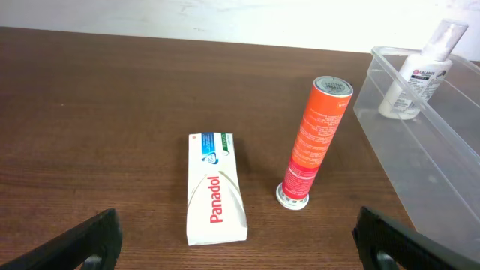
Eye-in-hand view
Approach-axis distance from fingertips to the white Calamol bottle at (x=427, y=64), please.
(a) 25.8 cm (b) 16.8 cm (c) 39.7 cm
(a)
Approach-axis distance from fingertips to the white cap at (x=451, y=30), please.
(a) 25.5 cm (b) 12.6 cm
(a)
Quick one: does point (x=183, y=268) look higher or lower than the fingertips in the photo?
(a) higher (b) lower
(b)
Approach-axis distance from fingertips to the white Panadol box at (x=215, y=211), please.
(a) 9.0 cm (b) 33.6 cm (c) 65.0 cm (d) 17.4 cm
(a)
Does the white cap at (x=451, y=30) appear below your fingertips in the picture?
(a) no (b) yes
(a)
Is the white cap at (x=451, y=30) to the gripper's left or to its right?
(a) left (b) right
(b)
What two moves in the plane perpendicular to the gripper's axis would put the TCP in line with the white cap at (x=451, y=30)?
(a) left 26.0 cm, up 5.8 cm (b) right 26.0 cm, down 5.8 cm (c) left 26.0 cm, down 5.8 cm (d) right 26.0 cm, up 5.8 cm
(d)
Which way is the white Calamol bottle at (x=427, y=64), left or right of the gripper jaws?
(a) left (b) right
(b)
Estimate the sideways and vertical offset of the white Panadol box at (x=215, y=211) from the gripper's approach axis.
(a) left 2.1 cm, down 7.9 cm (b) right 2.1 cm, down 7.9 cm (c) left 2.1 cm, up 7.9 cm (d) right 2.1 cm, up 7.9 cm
(a)
